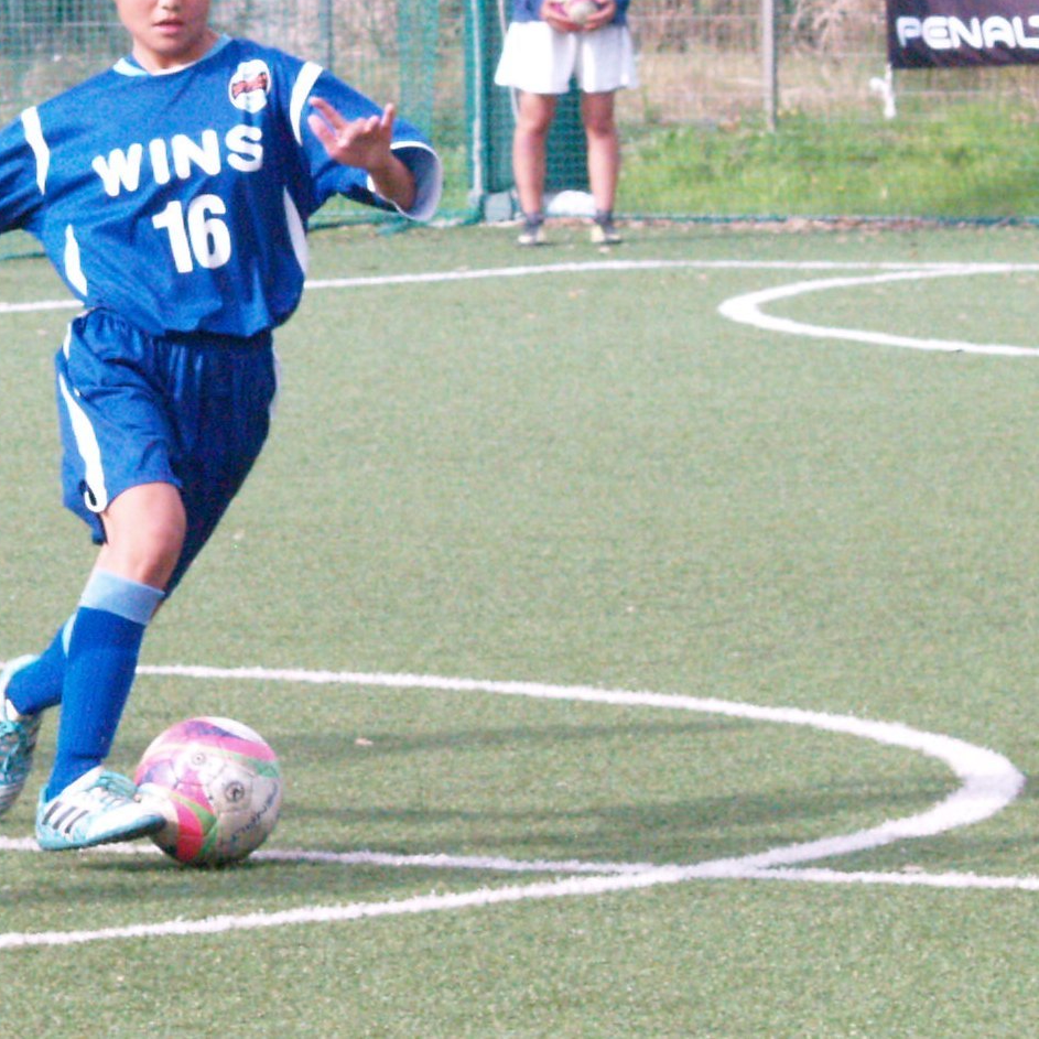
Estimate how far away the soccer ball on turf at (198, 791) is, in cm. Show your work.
Edge pixels: (207, 715), (207, 866)
True size ≈ 24.5 cm
Size in pixels = 866 − 715 = 151 px
Focal length ≈ 5960 px
Depth = focal length × true size / size in pixels = 5960 × 24.5 / 151 = 967.0 cm
